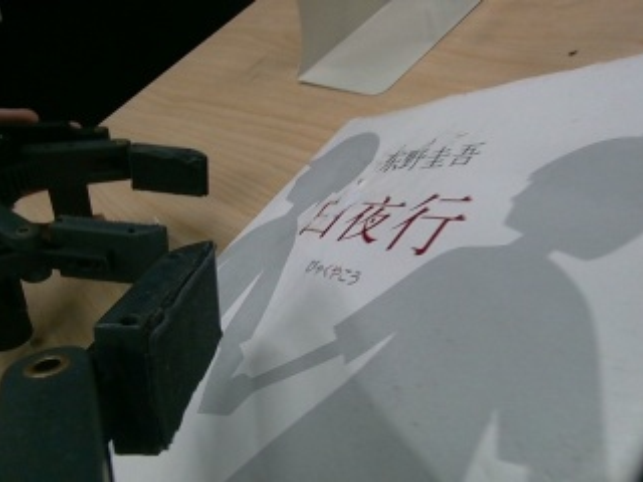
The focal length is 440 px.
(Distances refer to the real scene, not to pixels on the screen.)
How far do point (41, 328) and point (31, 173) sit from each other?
104mm

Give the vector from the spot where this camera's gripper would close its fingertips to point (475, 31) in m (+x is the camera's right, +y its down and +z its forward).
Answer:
(0.089, -0.141, 0.166)

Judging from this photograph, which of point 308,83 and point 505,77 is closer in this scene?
point 505,77

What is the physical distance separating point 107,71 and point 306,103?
2.033 ft

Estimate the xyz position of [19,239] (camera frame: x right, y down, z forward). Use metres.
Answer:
(-0.104, 0.000, 0.149)

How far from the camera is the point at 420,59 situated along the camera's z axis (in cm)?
28.3

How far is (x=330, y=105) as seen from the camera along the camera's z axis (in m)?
0.29

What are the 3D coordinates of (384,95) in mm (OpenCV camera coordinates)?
(40, -91, 273)

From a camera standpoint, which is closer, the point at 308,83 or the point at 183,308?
the point at 183,308

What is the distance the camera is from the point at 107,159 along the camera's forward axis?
0.728 feet

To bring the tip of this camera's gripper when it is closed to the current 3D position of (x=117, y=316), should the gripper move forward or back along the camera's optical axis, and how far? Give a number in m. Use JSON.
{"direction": "back", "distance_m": 0.054}

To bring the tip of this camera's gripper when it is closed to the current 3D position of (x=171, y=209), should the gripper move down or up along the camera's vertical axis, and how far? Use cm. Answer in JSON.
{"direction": "up", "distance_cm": 2.7}

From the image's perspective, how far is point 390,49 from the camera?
1.000 feet

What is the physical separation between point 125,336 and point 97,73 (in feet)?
2.78

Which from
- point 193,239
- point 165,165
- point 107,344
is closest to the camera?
point 107,344

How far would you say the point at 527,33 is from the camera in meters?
0.25

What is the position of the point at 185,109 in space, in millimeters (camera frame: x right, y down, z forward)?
(-121, -117, 389)

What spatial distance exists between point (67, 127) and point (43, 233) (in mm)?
98

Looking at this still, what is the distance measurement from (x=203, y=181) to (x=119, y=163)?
0.04 meters

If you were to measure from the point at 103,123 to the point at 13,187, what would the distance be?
0.28m

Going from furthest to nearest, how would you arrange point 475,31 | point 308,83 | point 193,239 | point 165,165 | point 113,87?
point 113,87 → point 308,83 → point 475,31 → point 193,239 → point 165,165

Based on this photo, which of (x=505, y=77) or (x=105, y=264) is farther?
(x=505, y=77)

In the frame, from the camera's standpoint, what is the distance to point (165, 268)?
0.07 m

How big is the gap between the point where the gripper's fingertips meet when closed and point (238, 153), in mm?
210

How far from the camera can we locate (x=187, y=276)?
0.236ft

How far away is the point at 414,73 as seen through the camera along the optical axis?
10.79 inches

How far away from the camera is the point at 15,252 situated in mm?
152
